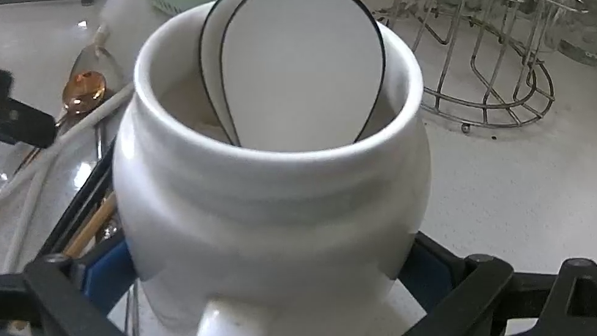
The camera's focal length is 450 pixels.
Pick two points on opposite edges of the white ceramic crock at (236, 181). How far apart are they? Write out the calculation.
Actual size ≈ 6.7 cm
Edges: (114, 178), (429, 186)
Apparent size = √((429 - 114)² + (186 - 178)²) = 315 px
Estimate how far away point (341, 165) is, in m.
0.073
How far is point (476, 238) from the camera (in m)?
0.213
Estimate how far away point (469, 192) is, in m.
0.237
